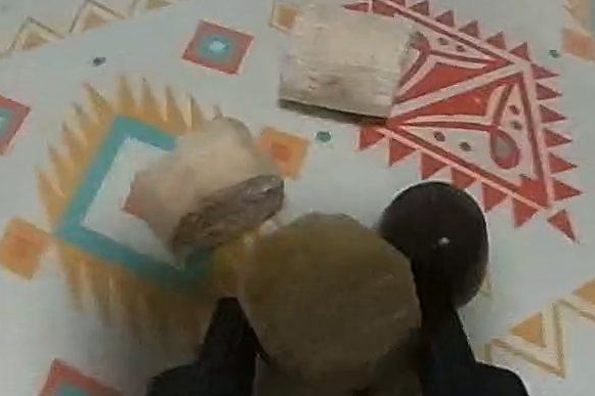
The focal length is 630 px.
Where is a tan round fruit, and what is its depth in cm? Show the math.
Pixel: (329, 303)
Endpoints: (294, 219), (370, 383)
Size in the image = √((370 - 294)² + (383 - 219)²) = 181 px
Actual size ≈ 3.3 cm
Distance = focal length · actual size / size in the image = 630 · 3.3 / 181 = 11.5 cm
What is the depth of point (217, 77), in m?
0.179
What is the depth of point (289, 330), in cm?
10.5
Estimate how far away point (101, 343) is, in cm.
12.8
